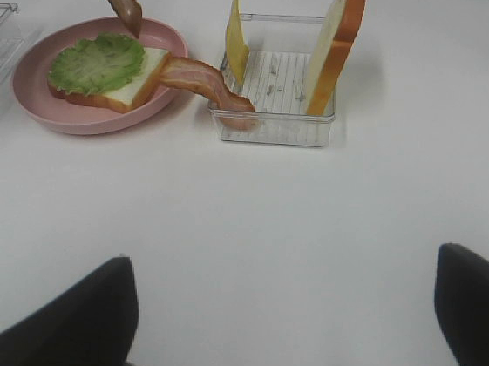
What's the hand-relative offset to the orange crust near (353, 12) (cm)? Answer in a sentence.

Getting the fingertips onto the orange crust near (353, 12) requires moving 7.5 centimetres right, 6.1 centimetres up and 32.5 centimetres forward.

